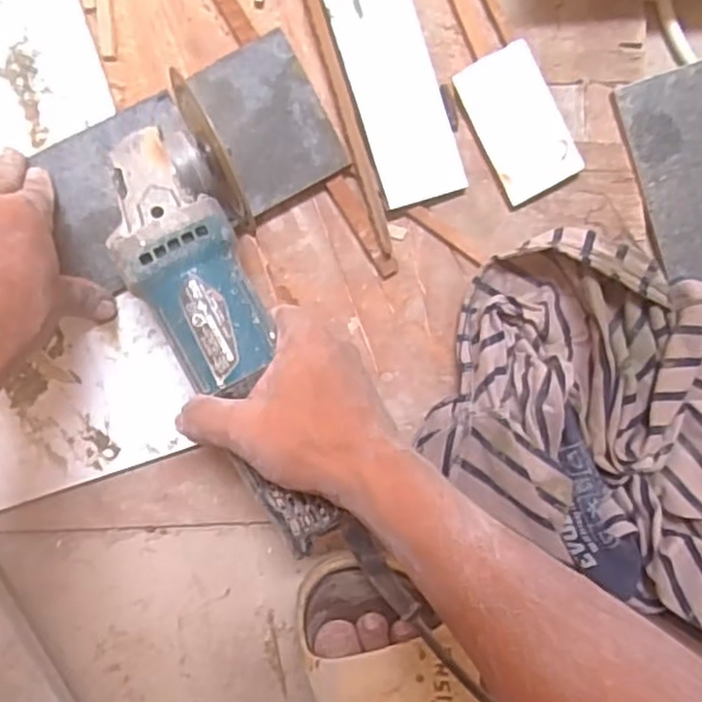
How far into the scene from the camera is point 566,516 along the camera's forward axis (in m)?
0.441

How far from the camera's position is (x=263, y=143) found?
446mm

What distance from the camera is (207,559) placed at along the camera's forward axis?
0.479 m

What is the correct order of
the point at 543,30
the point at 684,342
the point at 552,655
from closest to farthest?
1. the point at 552,655
2. the point at 684,342
3. the point at 543,30

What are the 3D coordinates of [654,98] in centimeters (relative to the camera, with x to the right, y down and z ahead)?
(20.1, -16.7, 46.9)

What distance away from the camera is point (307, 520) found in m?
0.381

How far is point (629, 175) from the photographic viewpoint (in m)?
0.481

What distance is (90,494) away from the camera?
1.507 feet

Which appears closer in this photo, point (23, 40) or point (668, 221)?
point (23, 40)

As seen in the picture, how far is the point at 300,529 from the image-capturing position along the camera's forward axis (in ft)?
1.253

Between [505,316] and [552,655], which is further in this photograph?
[505,316]

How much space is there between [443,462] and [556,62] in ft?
0.905

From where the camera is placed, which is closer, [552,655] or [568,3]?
[552,655]

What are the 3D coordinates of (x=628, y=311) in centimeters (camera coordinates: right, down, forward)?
(17.6, -2.5, 44.9)

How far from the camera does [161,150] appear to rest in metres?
0.379

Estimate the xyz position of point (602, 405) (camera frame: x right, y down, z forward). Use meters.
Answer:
(0.157, 0.034, 0.443)

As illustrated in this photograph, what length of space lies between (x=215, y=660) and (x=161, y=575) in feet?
0.229

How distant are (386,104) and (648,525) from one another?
31.5 cm

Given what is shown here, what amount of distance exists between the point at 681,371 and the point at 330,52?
0.295m

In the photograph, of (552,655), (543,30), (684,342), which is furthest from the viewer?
(543,30)

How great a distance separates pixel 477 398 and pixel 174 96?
10.48 inches

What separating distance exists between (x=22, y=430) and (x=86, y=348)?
65 millimetres

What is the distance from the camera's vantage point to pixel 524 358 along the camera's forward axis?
447mm
